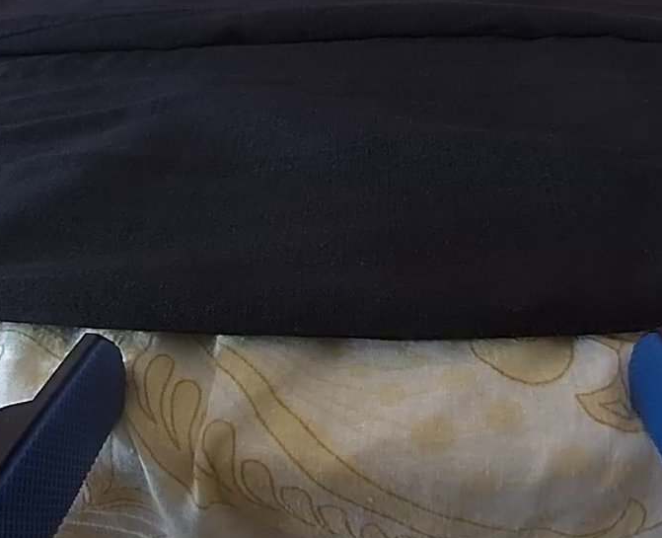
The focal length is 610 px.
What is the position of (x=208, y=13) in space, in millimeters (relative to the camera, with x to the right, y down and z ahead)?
(-58, -115, 258)

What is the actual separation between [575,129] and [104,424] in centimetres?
14.7

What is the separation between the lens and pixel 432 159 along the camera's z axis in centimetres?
15.4

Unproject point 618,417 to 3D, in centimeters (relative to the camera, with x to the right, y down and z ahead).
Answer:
(5.3, 3.0, 10.4)

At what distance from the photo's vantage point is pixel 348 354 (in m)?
0.120

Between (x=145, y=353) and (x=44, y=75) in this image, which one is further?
(x=44, y=75)

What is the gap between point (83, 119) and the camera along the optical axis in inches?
7.89

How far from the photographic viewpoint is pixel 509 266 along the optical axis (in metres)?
0.125

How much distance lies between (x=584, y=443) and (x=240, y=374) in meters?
0.066

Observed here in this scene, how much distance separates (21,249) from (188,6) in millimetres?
184

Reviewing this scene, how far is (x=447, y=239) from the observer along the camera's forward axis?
13.3 centimetres

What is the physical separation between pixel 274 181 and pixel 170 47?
13.7 centimetres

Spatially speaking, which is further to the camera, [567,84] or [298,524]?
[567,84]

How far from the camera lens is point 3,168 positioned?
178mm

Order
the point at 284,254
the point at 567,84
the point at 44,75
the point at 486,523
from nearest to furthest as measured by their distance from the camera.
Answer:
the point at 486,523, the point at 284,254, the point at 567,84, the point at 44,75

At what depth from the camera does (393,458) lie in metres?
0.106

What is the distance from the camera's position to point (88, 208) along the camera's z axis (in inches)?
6.11
